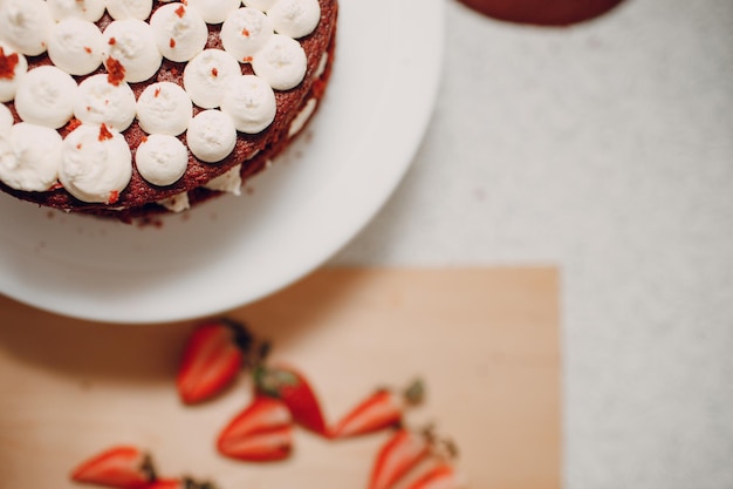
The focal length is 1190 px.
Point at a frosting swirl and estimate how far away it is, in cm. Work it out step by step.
Location: (95, 164)
Opposite edges: (90, 126), (101, 202)
Span in pixels = √((101 − 90)² + (202 − 126)²) = 77 px
Real span ≈ 2.5 cm
Depth = focal length × real span / span in pixels = 1190 × 2.5 / 77 = 38.6 cm
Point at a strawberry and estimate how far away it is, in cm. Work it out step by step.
Location: (378, 412)
Opposite edges: (331, 435), (424, 388)
Span in pixels = √((424 − 331)² + (435 − 388)²) = 104 px
Real span ≈ 4.3 cm
Depth = focal length × real span / span in pixels = 1190 × 4.3 / 104 = 49.2 cm
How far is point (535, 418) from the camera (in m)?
0.511
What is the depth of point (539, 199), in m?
0.512
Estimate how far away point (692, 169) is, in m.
0.519
